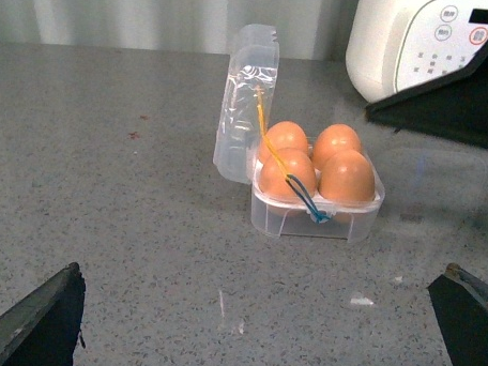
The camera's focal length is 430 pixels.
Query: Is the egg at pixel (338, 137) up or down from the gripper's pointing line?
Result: Down.
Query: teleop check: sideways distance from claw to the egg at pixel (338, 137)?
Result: 87 millimetres right.
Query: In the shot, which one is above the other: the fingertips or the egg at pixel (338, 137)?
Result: The egg at pixel (338, 137).
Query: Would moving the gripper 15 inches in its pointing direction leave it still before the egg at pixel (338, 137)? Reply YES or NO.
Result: NO.
